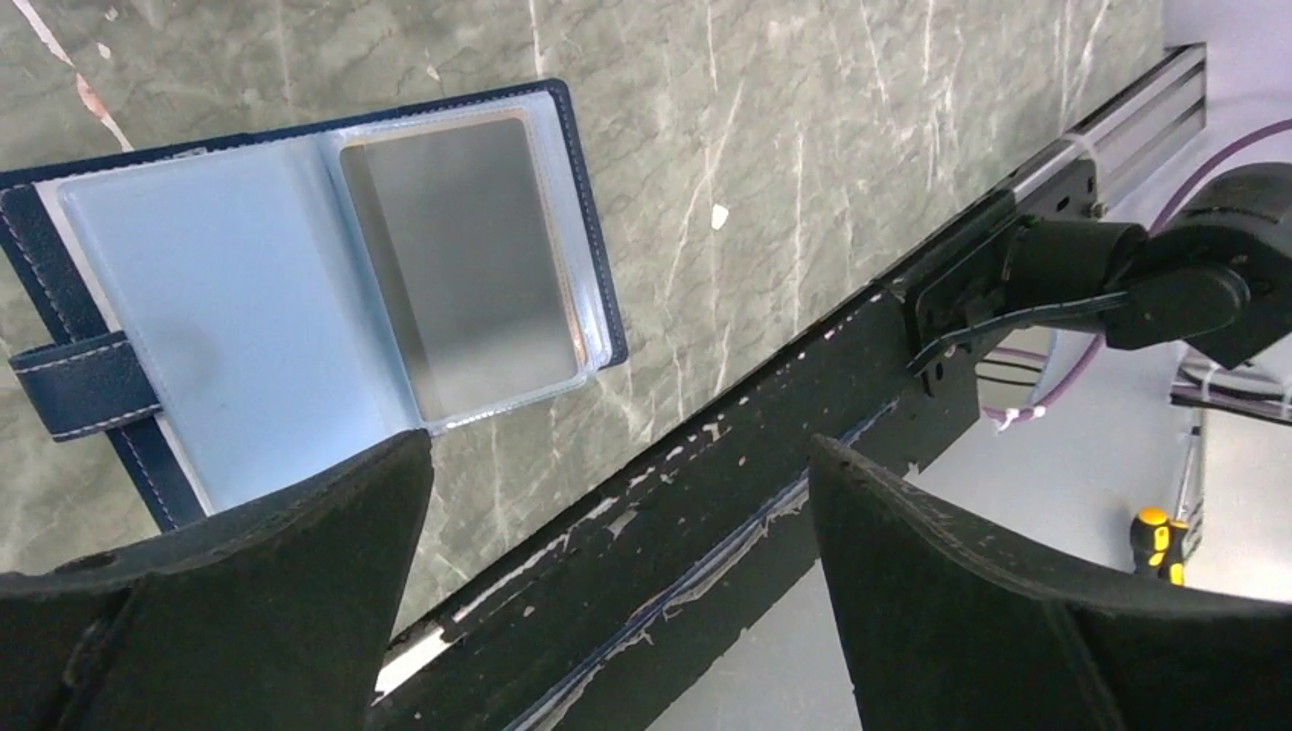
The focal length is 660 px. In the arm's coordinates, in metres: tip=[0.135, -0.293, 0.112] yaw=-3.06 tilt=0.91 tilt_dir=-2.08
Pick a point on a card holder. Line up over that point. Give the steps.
Card holder: pixel (343, 270)
Going straight down, the gripper lands at: (482, 386)
Error right in the image: about -0.040 m
Error up in the image: about 0.038 m
Image right, in the arm's axes = (cos(yaw), sin(yaw)) = (cos(-3.06), sin(-3.06)) = (-0.997, -0.082)
Image up, in the arm's axes = (-sin(yaw), cos(yaw)) = (0.082, -0.997)
Move = error right * image right + error up * image up = -0.040 * (-0.997, -0.082) + 0.038 * (0.082, -0.997) = (0.043, -0.035) m
New position = tip + move = (0.135, -0.293) + (0.043, -0.035) = (0.178, -0.328) m
Distance to move = sqrt(0.043^2 + (-0.035)^2) = 0.055 m
Lined up before moving (within 0.02 m)? 0.055 >= 0.02, so no
